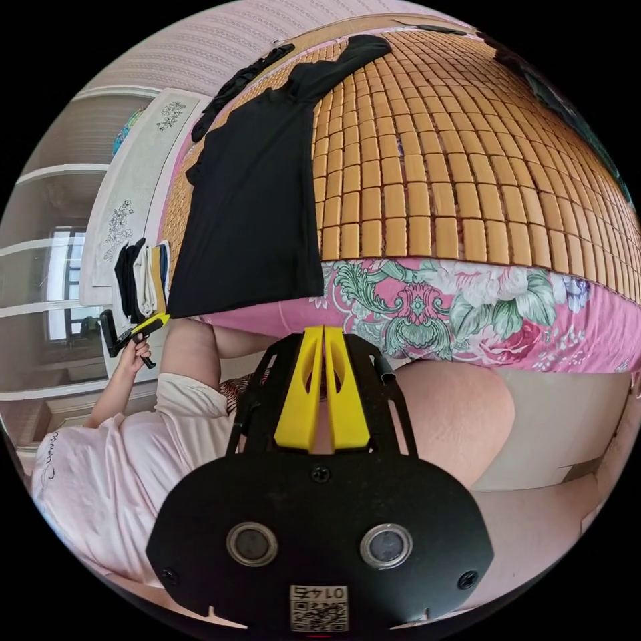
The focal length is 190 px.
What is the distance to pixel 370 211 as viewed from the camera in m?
0.169

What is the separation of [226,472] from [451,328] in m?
0.188

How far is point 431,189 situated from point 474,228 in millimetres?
55

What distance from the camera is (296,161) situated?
21.3cm

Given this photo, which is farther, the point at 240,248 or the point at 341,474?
the point at 240,248

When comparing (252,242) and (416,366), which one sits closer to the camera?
(416,366)

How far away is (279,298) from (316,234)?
100 mm

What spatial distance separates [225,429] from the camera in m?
0.303

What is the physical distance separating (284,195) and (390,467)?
1.005 feet

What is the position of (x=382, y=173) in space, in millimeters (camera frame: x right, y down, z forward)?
(67, -167, 155)

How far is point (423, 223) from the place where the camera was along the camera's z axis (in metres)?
0.142

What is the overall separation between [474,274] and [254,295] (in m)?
0.282

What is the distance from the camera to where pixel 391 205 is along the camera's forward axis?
0.156 meters

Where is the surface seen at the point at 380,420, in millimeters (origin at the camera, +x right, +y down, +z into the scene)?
(23, 35, 63)

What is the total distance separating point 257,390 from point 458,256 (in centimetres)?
18.1

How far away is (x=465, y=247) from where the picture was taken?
0.411 feet

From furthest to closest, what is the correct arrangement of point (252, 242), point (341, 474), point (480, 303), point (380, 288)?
point (252, 242), point (380, 288), point (480, 303), point (341, 474)

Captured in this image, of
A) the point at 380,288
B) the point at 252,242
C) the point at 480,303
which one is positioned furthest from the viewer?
the point at 252,242

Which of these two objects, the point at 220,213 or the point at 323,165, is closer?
the point at 323,165

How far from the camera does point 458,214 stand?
0.123m

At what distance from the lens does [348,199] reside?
0.180 m

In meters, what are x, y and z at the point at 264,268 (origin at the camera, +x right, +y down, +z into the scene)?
(-0.081, -0.087, 0.259)

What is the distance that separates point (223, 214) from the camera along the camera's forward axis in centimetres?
30.4
